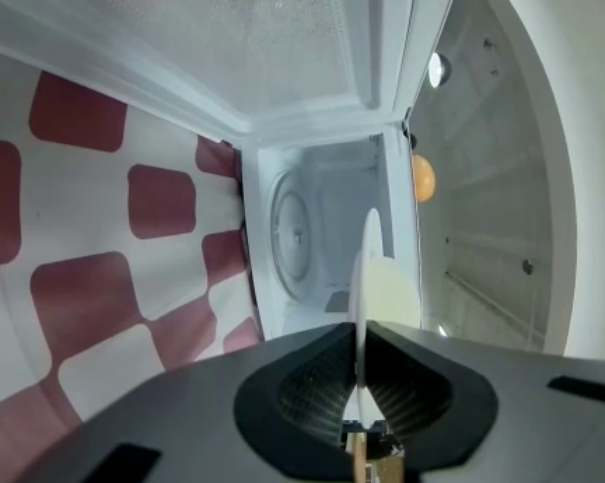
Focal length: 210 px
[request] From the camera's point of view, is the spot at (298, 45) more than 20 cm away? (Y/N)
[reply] N.
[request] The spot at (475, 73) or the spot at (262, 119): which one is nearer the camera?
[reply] The spot at (262, 119).
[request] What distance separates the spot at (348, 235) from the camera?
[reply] 52.8 cm.
